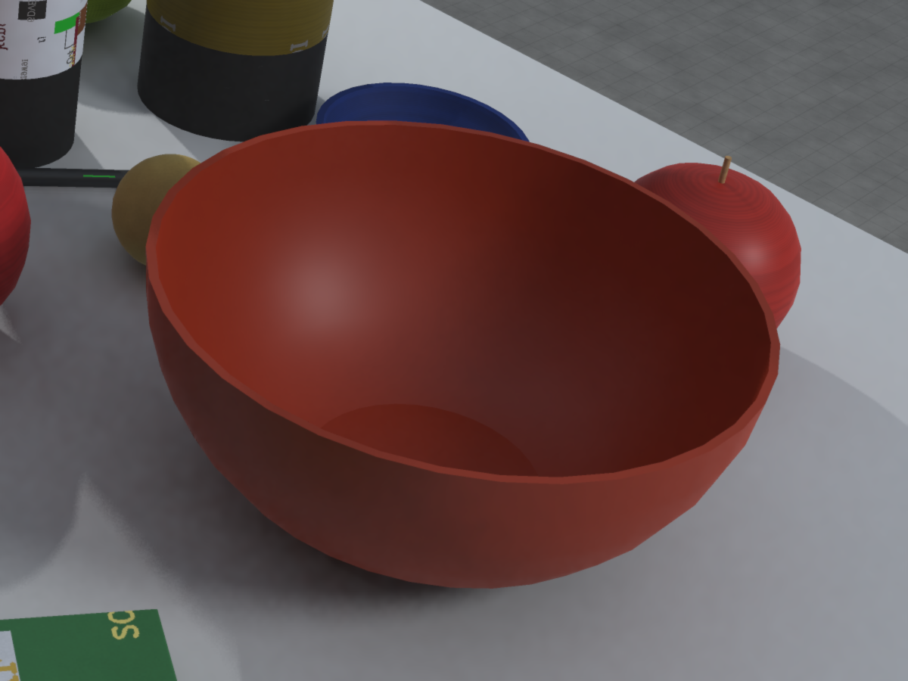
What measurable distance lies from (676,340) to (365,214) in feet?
0.39

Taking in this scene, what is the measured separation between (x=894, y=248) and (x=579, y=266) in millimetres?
210

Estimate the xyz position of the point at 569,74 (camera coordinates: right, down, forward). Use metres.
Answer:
(0.135, -0.311, 2.463)

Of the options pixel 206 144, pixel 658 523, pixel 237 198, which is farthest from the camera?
pixel 206 144

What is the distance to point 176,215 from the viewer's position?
66.9 cm

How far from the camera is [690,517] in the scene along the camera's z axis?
0.71 metres

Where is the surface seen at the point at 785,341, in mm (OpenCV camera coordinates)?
(128, 0, 816)

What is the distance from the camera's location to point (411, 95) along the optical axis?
2.920 feet

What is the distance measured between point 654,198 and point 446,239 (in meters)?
0.08

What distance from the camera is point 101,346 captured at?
2.400ft

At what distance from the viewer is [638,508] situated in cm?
59.9

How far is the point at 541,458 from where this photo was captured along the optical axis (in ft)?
2.35

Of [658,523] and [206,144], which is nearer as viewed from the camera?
[658,523]

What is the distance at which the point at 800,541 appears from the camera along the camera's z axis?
71.3 cm

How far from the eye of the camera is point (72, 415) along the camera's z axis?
0.70 meters

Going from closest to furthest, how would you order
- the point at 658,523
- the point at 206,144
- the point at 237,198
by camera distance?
the point at 658,523 → the point at 237,198 → the point at 206,144

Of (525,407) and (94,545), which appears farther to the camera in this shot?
(525,407)

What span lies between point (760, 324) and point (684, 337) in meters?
0.05

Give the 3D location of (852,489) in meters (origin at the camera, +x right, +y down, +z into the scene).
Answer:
(0.141, 0.053, 0.744)

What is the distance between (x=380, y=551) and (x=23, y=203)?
0.19m

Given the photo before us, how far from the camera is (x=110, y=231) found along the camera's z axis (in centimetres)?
79.3

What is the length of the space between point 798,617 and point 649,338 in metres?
0.11

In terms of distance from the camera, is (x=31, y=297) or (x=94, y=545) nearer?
(x=94, y=545)
